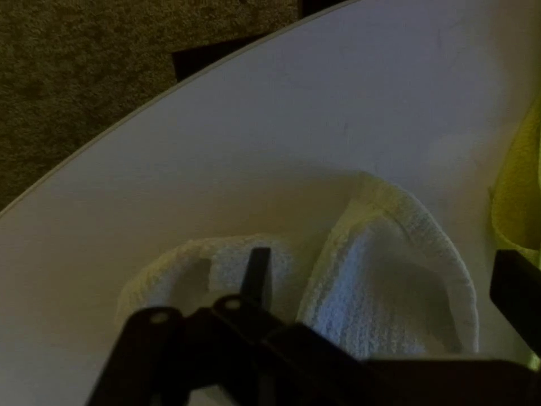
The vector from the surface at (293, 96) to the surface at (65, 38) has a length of 0.982 metres.
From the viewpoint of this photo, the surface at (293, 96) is 0.215 metres away.
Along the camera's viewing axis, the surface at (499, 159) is 0.213 metres out.
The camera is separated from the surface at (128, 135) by 0.223 metres.
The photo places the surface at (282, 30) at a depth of 0.212 metres.
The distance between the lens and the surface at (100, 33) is 0.998 metres.
